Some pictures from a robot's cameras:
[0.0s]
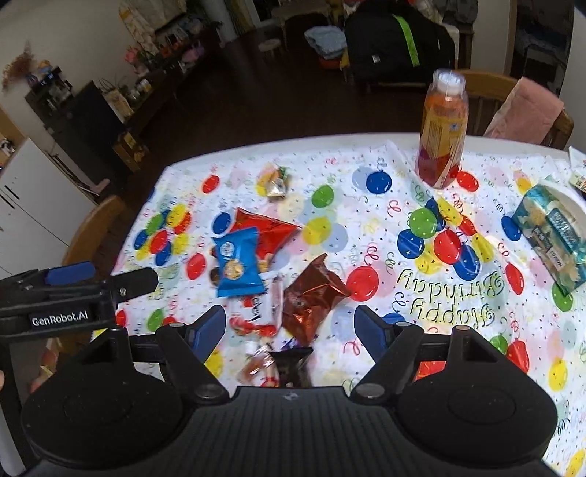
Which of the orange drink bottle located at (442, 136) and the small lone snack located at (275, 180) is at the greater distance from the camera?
small lone snack
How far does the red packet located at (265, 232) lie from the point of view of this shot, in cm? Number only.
37.6
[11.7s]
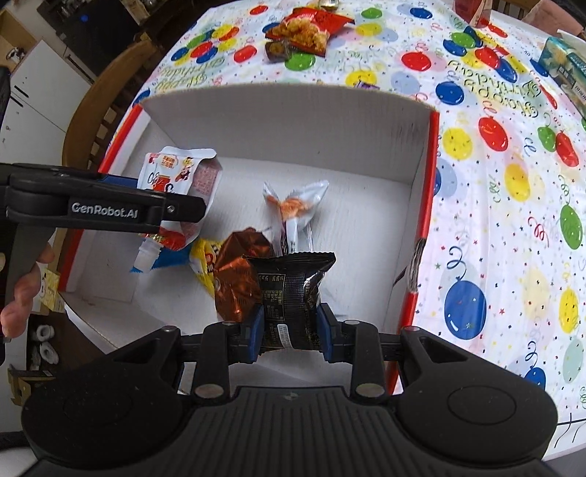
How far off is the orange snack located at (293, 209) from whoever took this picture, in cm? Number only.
20.7
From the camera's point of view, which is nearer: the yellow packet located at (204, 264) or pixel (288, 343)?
pixel (288, 343)
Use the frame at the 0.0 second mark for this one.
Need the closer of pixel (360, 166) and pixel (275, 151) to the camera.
pixel (360, 166)
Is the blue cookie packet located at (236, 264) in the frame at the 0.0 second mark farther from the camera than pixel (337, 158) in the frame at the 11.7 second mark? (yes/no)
yes
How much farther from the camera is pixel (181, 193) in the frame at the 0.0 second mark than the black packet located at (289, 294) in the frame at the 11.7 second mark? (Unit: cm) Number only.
41.9
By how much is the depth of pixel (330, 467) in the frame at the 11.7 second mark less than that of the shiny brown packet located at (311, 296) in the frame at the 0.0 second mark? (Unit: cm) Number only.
27.6
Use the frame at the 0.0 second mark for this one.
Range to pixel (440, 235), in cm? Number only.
35.1
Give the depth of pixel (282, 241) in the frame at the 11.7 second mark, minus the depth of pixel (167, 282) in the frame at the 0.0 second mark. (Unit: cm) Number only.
-23.0
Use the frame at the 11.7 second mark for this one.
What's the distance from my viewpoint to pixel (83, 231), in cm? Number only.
20.3
